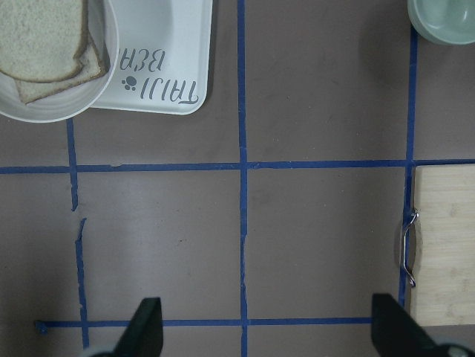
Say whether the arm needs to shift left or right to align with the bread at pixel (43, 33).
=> left
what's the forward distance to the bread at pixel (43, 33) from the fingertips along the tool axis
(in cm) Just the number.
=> 26.6
